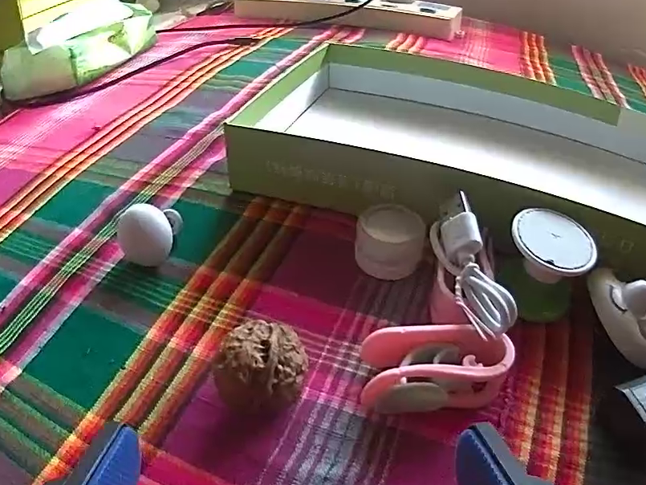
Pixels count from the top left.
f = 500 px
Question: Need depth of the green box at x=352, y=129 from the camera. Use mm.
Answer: Around 278 millimeters.

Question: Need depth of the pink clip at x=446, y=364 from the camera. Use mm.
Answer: Around 150 millimeters.

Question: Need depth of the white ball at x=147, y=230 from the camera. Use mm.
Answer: Around 188 millimeters.

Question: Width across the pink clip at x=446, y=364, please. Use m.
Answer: Best guess: 0.026 meters.

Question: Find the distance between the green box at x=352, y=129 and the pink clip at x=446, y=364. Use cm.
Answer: Close to 17.7 centimeters.

